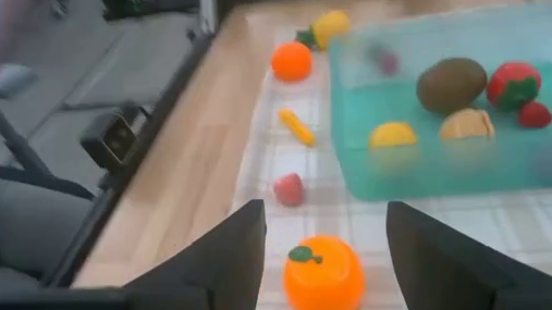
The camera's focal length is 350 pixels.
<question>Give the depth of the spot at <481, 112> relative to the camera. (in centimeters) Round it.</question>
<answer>~28 cm.</answer>
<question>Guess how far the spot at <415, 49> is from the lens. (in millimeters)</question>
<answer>~382 mm.</answer>
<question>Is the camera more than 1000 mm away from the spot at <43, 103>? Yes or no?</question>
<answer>Yes.</answer>
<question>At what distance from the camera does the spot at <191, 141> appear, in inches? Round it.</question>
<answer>~16 in.</answer>
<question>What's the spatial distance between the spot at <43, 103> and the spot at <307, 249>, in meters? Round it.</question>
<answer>~2.95 m.</answer>
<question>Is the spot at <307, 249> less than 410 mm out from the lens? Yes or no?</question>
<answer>Yes.</answer>
